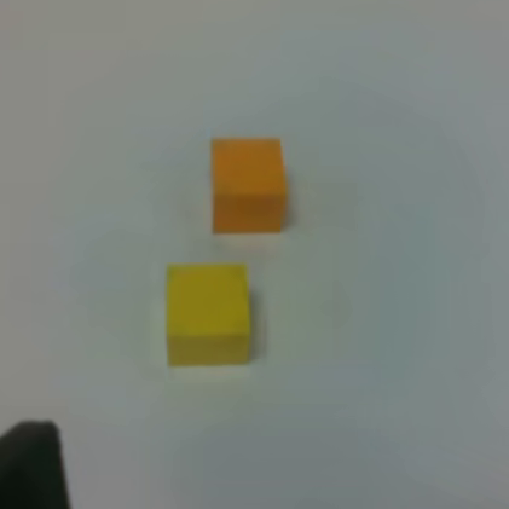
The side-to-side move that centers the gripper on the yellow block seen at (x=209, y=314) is 1.2 inches left.
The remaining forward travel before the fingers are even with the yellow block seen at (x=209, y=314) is 8.7 inches.
